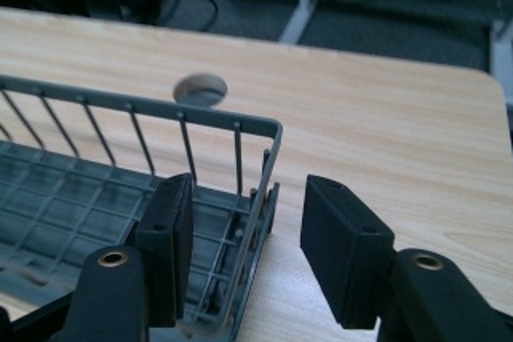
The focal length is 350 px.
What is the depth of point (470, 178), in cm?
24.5
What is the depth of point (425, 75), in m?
0.31
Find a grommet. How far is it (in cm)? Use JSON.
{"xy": [202, 87], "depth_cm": 32.9}
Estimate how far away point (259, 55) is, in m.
0.34
